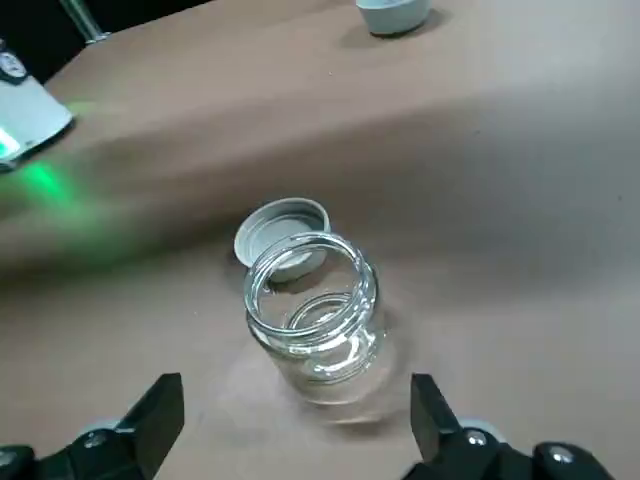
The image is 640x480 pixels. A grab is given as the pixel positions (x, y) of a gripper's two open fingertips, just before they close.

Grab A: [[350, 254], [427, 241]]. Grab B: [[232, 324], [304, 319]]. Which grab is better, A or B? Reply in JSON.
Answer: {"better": "B", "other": "finger_hits_object"}

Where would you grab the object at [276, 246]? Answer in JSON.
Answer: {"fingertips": [[343, 294], [385, 273]]}

